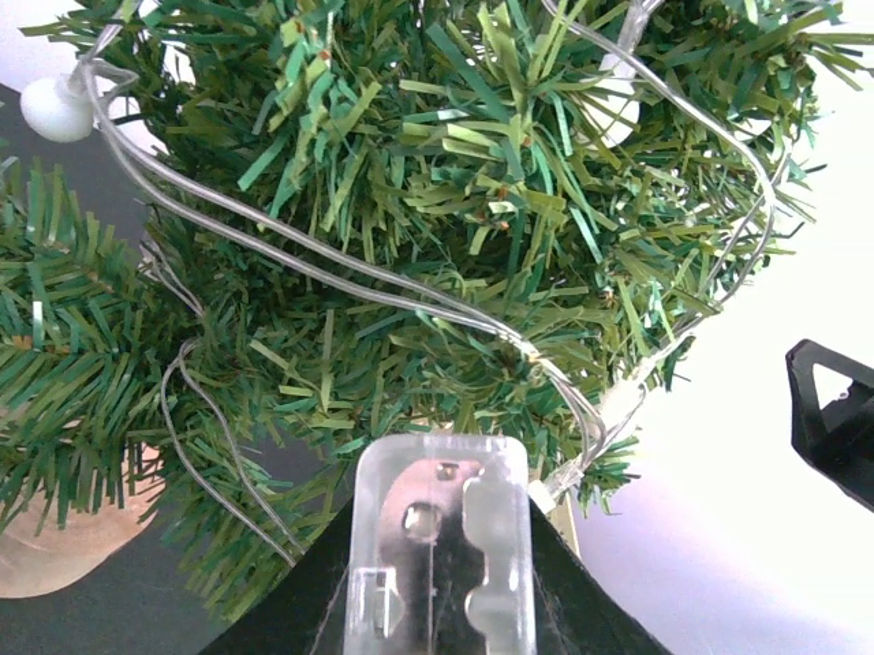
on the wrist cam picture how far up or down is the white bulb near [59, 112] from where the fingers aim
6.3 centimetres up
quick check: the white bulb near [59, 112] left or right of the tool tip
left
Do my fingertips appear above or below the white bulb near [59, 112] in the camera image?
below
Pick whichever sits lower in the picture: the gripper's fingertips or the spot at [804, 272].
the gripper's fingertips
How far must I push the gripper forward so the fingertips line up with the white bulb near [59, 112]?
7.1 centimetres
